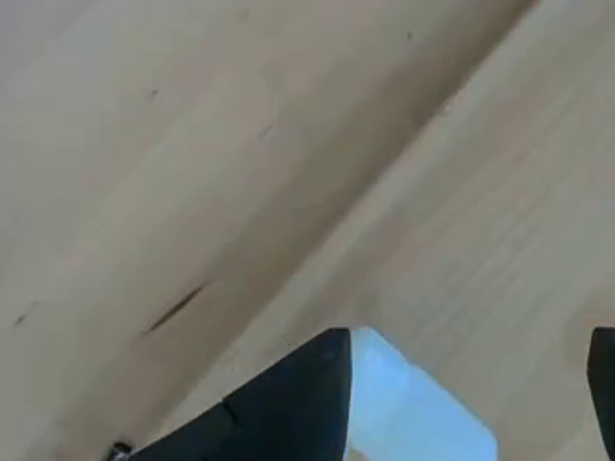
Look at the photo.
How far does the camera sit from point 22,247? Tell me briefly. -> Roughly 9.3 inches from the viewpoint.
Does point 54,373 sit beyond the 20 inches mark from the camera? Write 1 for yes and 0 for no. -> 0
Give the depth of point 87,35 relative to the camera. Tell me briefly. -> Roughly 9.4 inches.
please estimate depth for point 13,87
Answer in a sentence. -> It's 9.2 inches away.
How far do you reckon point 54,373 is from point 147,359? Tell me briefly. -> Straight line: 1.3 inches.
